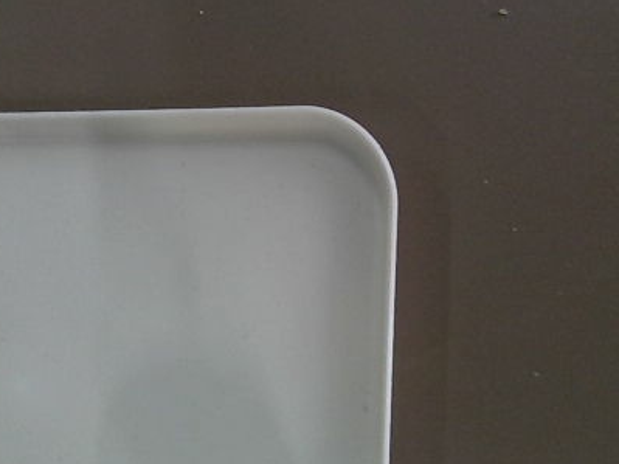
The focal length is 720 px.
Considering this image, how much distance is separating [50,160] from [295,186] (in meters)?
0.10

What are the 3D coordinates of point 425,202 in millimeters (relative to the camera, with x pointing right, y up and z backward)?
(41, 10, -252)

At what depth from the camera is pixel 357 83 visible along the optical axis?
25.9cm

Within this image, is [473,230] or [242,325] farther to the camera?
[242,325]

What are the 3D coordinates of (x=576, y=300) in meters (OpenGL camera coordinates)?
(0.088, -0.023, -0.239)

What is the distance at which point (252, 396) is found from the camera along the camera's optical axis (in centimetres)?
26.8

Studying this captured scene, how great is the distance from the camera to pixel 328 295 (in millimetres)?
260

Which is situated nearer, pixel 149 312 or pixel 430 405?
pixel 430 405

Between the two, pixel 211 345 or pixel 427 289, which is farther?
pixel 211 345

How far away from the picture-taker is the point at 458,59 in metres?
0.25

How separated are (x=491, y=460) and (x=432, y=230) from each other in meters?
0.08

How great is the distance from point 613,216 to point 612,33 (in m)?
0.06

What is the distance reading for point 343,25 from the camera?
26.1 centimetres

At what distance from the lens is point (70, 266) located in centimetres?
28.9

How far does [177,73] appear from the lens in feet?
0.91

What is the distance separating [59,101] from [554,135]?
0.629ft

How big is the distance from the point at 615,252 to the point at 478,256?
0.04 meters

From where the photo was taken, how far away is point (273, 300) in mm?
266

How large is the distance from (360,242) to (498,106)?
6.7 cm

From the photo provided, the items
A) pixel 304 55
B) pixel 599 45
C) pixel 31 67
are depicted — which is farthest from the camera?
pixel 31 67

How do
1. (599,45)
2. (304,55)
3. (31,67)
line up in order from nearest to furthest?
(599,45), (304,55), (31,67)

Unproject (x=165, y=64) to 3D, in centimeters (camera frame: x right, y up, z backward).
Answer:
(-5.6, 6.5, -28.0)

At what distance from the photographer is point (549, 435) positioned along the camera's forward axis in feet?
0.79
